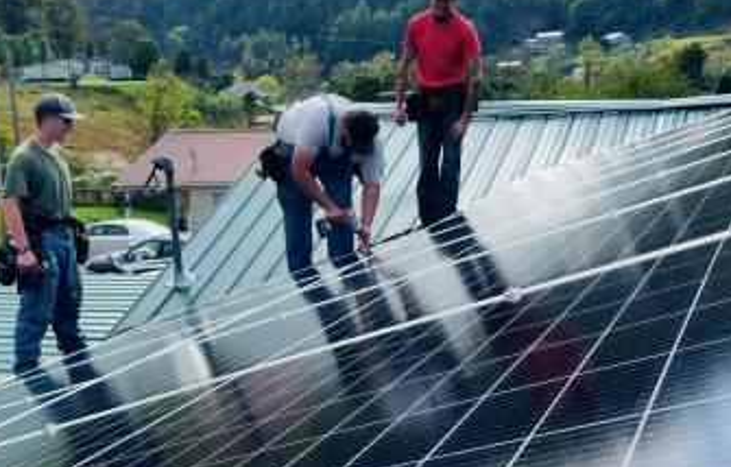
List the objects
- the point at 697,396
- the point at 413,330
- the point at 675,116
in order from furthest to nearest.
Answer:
the point at 675,116 > the point at 413,330 > the point at 697,396

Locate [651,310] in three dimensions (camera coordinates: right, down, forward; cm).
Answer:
(121, 33, 414)

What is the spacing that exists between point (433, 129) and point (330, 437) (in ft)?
24.1

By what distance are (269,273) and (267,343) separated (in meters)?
5.36

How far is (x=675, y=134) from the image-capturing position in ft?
42.1

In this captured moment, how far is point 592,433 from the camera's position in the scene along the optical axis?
3.01m

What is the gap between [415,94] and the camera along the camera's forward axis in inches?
425

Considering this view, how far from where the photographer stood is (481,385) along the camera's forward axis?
13.0 feet

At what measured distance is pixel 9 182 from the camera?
26.1ft

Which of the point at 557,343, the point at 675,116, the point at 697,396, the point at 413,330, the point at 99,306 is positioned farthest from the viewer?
the point at 675,116

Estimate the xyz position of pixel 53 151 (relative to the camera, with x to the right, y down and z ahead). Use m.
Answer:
(-2.81, -0.74, 8.52)

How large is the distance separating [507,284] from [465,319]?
655 millimetres

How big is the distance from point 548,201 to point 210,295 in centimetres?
455

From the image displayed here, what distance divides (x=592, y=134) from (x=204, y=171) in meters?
48.8

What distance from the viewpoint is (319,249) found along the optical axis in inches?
478

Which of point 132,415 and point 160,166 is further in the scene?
point 160,166

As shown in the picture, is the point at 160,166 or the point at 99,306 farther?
the point at 99,306

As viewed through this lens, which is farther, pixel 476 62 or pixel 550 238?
pixel 476 62

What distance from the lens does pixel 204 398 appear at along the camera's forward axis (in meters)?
5.44

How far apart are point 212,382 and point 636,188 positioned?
4170 mm

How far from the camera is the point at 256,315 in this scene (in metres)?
7.77

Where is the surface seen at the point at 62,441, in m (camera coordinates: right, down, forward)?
(-1.74, 1.20, 5.42)

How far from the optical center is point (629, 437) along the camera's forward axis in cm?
285
